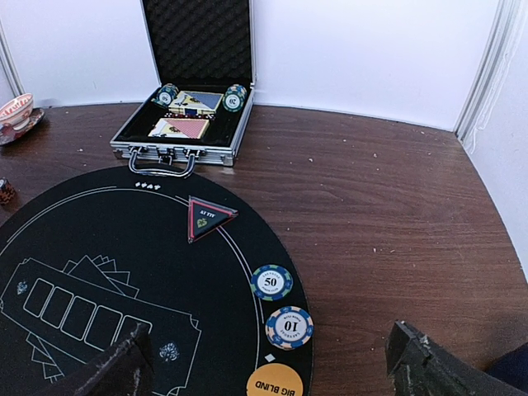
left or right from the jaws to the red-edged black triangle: left
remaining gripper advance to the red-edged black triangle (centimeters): 23.2
